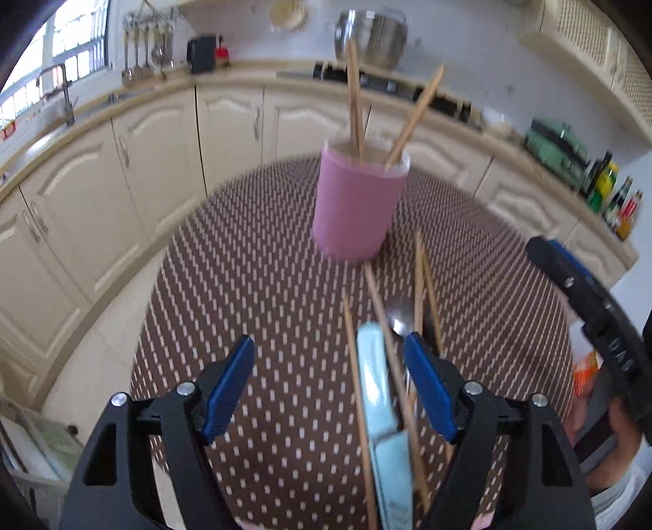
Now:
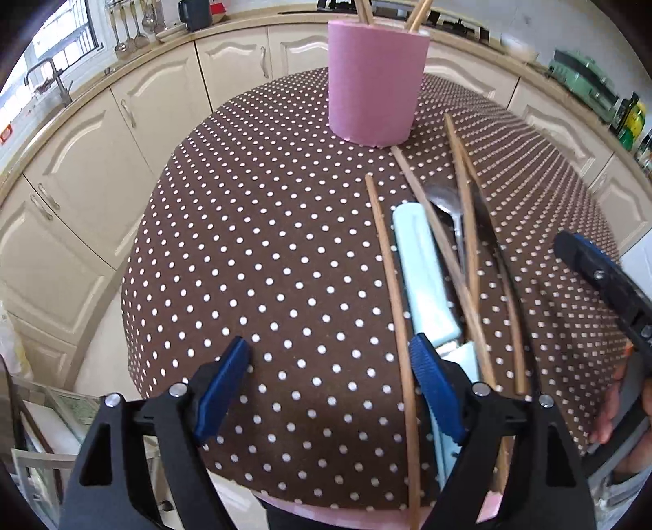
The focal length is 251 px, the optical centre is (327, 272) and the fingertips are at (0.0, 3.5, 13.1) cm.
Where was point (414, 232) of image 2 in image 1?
[372, 355]
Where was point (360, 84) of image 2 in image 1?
[342, 218]
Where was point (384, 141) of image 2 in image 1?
[358, 256]
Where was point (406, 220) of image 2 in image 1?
[366, 344]
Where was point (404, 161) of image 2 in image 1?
[372, 282]
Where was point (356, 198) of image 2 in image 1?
[330, 319]
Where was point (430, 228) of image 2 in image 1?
[385, 350]
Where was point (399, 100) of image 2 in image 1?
[373, 228]
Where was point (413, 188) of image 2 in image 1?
[375, 313]
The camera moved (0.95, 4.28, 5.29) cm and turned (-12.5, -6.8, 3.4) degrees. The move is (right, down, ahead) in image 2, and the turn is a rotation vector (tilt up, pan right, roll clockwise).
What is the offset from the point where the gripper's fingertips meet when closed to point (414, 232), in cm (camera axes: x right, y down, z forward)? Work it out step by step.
Match in image 1: (372, 355)
Lens distortion: too large to triangulate
Estimated depth ≈ 14.0 cm
Right of the camera ≈ 5.1 cm
Down from the camera ≈ -2.3 cm
From the fingertips = (right, down, depth) - fingertips = (5.1, -2.3, 14.0) - (0.0, 3.5, 13.1) = (5.1, -5.8, 0.9) cm
Would the fingertips close on that exact spot? no
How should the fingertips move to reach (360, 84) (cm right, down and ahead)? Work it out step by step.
Match in image 1: (342, 218)
Lens distortion: too large to triangulate
Estimated depth ≈ 14.6 cm
Right of the camera ≈ 2.4 cm
Down from the camera ≈ -13.9 cm
From the fingertips = (right, down, depth) - fingertips = (2.4, -13.9, 14.6) - (0.0, 3.5, 13.1) = (2.4, -17.4, 1.5) cm
Would the fingertips close on that exact spot? no
